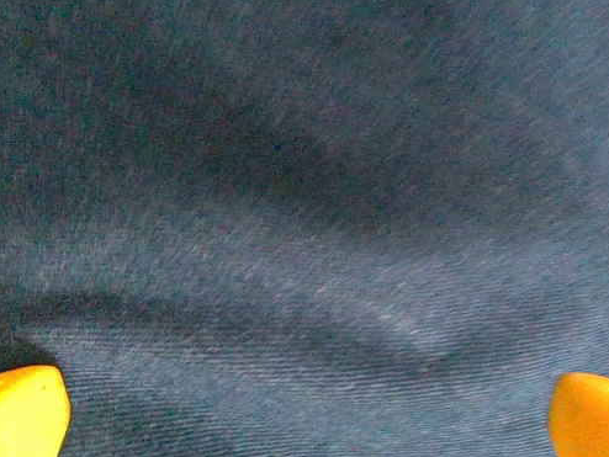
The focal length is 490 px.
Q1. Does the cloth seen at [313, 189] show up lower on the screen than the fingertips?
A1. no

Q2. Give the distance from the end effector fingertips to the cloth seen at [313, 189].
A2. roughly 4.4 cm

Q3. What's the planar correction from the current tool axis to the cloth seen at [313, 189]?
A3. right 0.1 cm, up 2.9 cm

